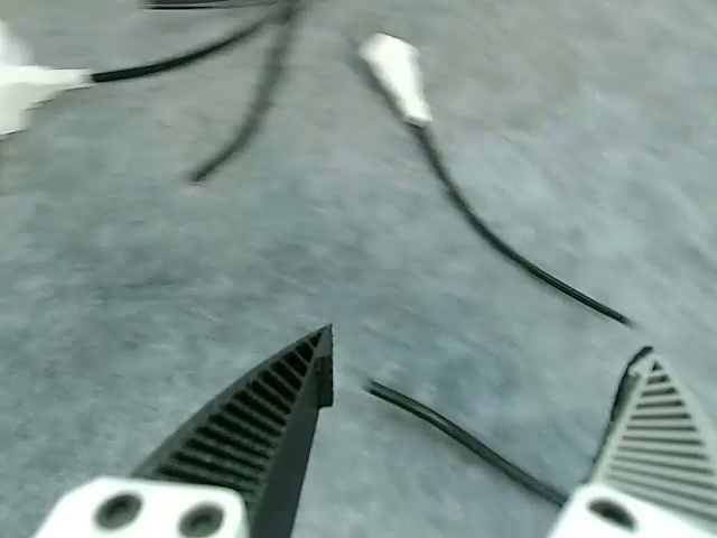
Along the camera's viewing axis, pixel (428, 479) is 201 mm out.
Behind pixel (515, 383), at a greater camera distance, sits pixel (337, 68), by 45 mm.
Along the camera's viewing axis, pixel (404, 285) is 218 mm out.
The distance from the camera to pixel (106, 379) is 227 mm.
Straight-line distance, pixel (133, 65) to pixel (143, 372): 159 mm.
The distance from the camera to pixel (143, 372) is 226 mm.
